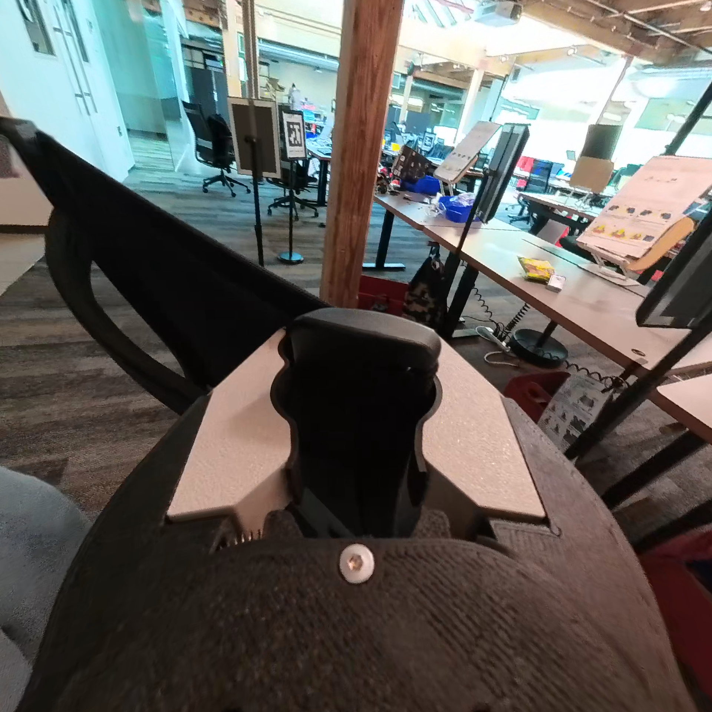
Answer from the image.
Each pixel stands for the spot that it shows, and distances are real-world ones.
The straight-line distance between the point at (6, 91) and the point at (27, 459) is 271 centimetres.
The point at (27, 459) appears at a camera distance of 109 centimetres.
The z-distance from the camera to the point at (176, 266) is 20 centimetres.
